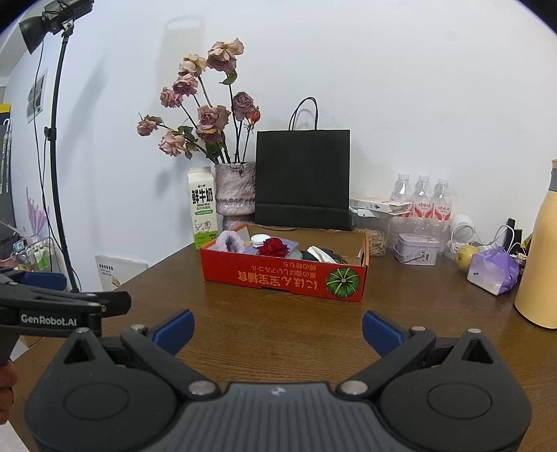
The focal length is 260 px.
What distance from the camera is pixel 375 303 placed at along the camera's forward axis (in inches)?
17.11

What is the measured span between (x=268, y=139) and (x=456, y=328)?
609mm

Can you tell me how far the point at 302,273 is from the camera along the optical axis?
45.4 centimetres

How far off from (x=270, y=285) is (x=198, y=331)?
16.9 cm

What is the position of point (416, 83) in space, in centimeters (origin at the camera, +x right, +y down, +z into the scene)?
(39.7, -48.7, 55.6)

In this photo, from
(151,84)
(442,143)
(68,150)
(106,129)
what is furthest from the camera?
(68,150)

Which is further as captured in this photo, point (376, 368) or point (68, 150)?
point (68, 150)

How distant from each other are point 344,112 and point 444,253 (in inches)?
19.94

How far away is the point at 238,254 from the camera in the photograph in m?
0.480

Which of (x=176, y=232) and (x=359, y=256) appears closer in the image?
(x=359, y=256)

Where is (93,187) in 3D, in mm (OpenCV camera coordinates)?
(-905, -306, 994)

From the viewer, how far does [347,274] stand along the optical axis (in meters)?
0.428

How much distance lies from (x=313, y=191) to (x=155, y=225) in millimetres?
664

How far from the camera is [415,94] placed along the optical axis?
570 mm

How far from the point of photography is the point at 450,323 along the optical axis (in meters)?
0.355

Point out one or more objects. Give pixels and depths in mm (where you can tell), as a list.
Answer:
- red cardboard box [284,278]: 469 mm
- lamp stand [53,156]

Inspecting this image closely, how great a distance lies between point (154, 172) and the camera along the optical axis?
0.881 meters

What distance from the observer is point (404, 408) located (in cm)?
4.4
